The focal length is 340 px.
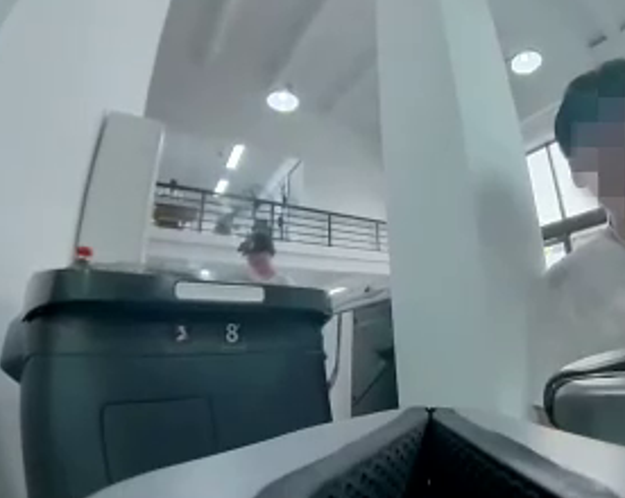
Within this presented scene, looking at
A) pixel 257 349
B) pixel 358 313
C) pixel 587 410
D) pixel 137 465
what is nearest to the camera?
pixel 587 410

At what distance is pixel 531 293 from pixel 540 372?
0.421 ft

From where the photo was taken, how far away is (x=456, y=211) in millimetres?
496

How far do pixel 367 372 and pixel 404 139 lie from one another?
594 millimetres

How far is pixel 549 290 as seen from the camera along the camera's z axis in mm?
457

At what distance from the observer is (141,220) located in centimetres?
133.2

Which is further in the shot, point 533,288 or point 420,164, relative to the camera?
point 420,164

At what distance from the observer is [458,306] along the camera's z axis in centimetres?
47.2

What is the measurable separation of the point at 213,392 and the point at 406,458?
1.574ft

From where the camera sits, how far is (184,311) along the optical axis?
500mm

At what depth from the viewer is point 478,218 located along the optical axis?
17.90 inches

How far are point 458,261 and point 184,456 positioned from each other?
49.2cm

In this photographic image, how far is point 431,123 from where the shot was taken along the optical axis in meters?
0.57

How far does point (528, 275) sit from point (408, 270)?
0.21 meters

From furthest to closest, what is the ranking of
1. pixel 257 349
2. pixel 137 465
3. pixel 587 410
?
pixel 257 349
pixel 137 465
pixel 587 410

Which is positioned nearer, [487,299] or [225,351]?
[487,299]

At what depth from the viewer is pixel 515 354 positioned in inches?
16.66

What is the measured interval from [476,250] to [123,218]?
1.28 metres

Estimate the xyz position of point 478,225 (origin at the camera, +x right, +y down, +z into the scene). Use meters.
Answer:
(0.238, -0.035, 0.452)

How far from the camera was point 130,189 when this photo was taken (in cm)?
131.5

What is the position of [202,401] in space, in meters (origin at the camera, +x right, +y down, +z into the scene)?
(-0.167, 0.219, 0.495)

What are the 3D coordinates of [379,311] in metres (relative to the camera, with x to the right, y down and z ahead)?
(0.174, 0.169, 0.902)

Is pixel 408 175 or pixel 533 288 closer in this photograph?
pixel 533 288
